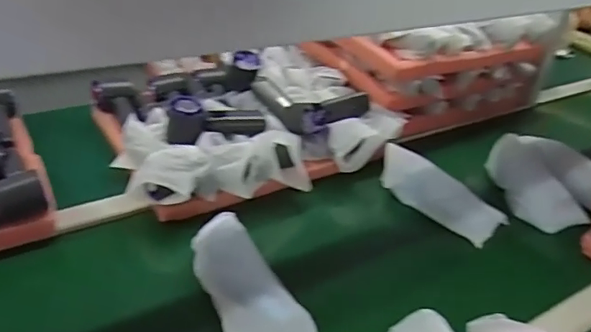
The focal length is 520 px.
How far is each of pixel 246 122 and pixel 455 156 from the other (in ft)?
1.946

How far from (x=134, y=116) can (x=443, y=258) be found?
1.717 ft

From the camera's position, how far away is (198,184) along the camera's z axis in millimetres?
723

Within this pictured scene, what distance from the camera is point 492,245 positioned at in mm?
768

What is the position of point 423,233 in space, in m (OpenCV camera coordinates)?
(0.196, 0.104, 0.798)

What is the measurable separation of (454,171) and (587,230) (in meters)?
0.448

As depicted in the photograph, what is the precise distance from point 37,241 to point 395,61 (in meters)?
0.646

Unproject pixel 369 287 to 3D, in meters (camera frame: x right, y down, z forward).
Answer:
(0.107, 0.177, 0.758)

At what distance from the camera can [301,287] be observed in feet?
2.488

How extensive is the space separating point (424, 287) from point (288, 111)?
34.9 centimetres

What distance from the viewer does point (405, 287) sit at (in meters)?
0.752

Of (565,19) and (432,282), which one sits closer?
(432,282)

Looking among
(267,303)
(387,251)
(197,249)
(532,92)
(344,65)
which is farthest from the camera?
(532,92)

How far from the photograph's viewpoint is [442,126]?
107.1cm

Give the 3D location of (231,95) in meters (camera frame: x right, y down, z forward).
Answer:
(-0.113, -0.123, 0.914)

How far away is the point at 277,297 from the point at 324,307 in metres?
0.172

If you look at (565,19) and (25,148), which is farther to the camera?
(565,19)

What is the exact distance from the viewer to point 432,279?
0.752 metres

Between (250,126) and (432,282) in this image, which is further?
(250,126)

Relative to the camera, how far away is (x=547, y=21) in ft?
3.504

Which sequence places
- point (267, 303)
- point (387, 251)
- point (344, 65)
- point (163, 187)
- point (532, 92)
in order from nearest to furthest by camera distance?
point (267, 303) → point (163, 187) → point (387, 251) → point (344, 65) → point (532, 92)

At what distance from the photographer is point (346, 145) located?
0.826 m

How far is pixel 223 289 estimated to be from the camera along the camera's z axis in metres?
0.597
